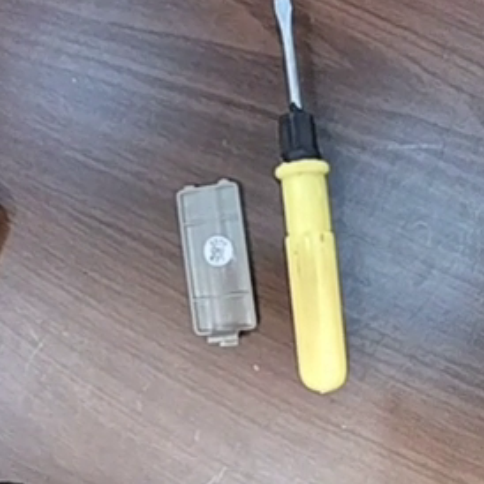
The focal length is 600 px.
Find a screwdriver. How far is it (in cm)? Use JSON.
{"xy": [311, 251], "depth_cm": 20.5}
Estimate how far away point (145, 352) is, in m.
0.23
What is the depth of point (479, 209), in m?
0.21
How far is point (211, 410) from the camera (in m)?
0.22
